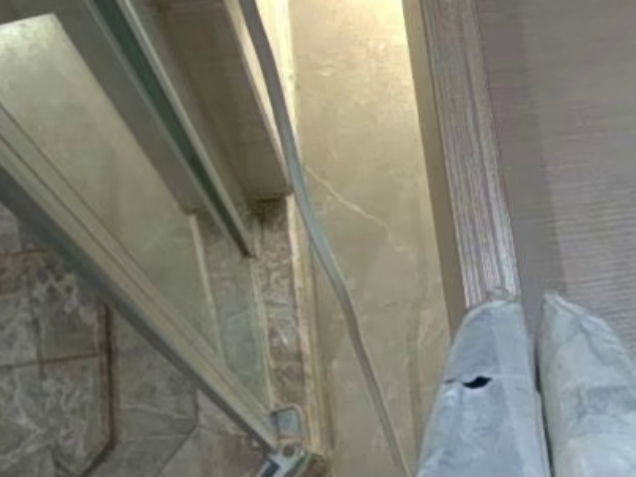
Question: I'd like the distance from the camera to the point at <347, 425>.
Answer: About 677 mm from the camera.

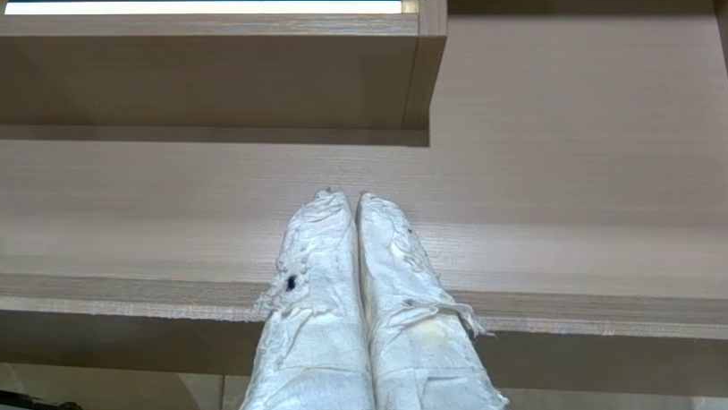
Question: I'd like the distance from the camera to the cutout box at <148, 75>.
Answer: About 416 mm from the camera.

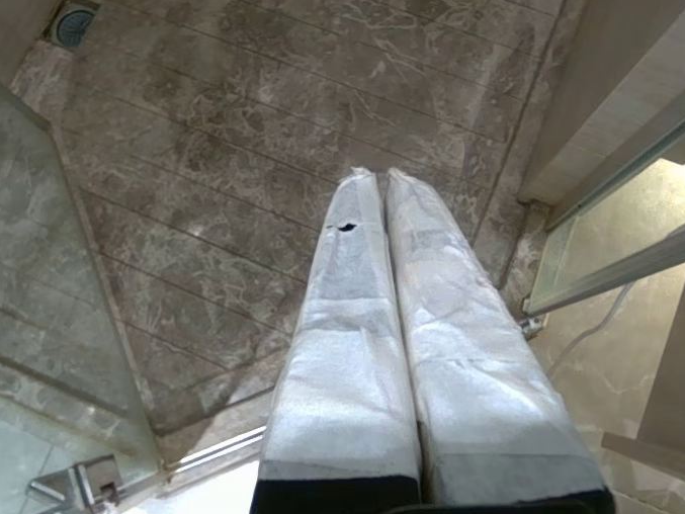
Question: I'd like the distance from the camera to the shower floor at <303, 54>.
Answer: About 1067 mm from the camera.

